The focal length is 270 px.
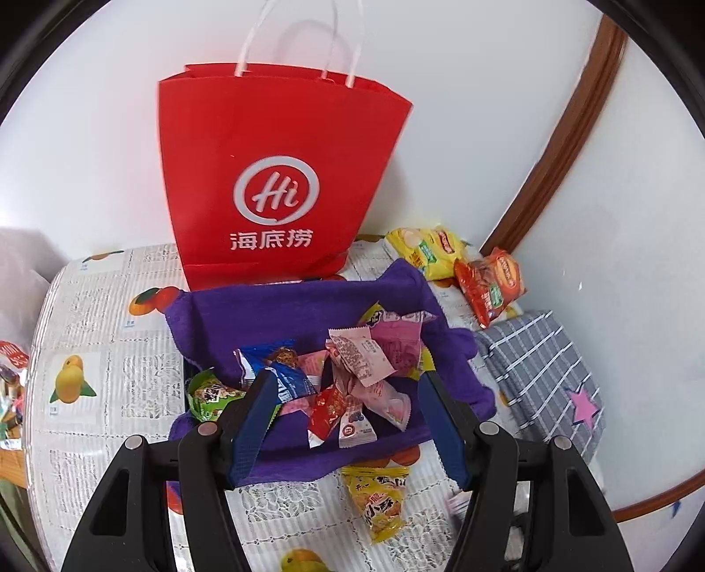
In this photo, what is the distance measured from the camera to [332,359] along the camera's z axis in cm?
29.5

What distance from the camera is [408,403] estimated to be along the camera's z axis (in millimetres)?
294

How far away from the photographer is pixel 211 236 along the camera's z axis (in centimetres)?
26.1

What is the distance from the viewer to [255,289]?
12.24 inches

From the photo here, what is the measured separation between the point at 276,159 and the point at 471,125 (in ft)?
1.18

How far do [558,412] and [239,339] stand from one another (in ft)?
1.59

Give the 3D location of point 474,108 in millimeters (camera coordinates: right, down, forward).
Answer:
(211, -329, 324)

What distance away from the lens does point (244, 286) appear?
308 mm

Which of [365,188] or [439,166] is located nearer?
[365,188]

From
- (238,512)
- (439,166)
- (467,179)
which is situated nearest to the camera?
(238,512)

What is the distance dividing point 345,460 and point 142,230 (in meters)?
0.42

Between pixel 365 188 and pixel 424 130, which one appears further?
pixel 424 130

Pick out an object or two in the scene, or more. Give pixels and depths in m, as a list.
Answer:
- purple cloth basket [281, 308]: 0.327 m
- red paper bag [273, 176]: 0.223 m

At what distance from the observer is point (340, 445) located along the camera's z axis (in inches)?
9.87

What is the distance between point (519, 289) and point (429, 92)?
40.5cm

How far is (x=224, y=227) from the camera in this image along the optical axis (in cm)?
25.7

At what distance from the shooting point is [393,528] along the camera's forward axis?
170 mm

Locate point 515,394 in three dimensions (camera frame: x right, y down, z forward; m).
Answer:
(0.247, 0.131, 0.327)
